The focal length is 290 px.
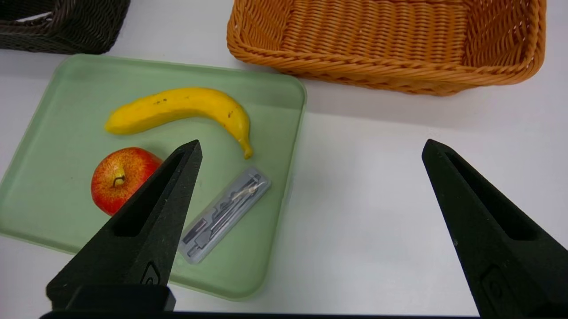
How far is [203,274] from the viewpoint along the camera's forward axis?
0.316 meters

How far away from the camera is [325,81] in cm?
37.1

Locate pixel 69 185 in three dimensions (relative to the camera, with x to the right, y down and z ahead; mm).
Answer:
(-287, 33, 377)

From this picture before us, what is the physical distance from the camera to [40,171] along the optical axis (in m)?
0.391

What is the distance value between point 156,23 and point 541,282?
1.717 feet

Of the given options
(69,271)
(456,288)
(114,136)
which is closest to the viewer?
(69,271)

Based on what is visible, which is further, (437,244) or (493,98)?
(493,98)

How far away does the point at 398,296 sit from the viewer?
0.283 m

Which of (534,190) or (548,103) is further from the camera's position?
(548,103)

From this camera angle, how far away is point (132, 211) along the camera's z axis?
8.2cm

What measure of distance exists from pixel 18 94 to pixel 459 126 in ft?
2.062

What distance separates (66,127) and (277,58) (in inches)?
13.05

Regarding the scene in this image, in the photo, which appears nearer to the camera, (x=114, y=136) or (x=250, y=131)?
(x=250, y=131)

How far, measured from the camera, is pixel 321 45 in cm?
37.3

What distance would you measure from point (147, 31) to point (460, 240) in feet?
1.646

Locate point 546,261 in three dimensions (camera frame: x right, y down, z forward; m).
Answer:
(0.060, 0.023, 0.066)

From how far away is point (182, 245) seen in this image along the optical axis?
318 mm

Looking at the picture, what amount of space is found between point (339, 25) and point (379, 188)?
0.220 m

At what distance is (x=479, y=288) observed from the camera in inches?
3.18

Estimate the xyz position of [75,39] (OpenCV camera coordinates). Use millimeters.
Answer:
(-285, -165, 385)

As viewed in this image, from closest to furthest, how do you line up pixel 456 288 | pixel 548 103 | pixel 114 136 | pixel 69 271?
pixel 69 271, pixel 456 288, pixel 548 103, pixel 114 136

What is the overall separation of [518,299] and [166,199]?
0.306 feet

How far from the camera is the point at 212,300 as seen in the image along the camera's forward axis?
0.308 metres
